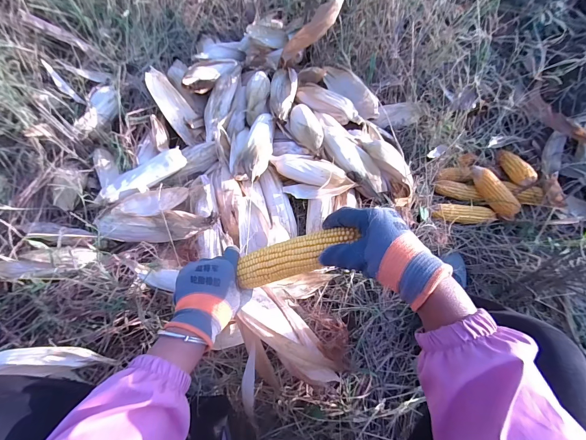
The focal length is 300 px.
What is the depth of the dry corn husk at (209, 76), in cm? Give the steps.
Edge pixels: (193, 92), (232, 59)
True span ≈ 14.9 cm
Span in the image = √((232 − 193)² + (92 − 59)²) = 51 px
Depth = focal length × true span / span in the image = 300 × 14.9 / 51 = 87.6 cm
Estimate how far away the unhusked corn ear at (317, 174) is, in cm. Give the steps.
Edge pixels: (277, 172), (355, 183)
True span ≈ 19.0 cm
Span in the image = √((355 − 277)² + (183 − 172)²) = 79 px
Depth = focal length × true span / span in the image = 300 × 19.0 / 79 = 72.2 cm
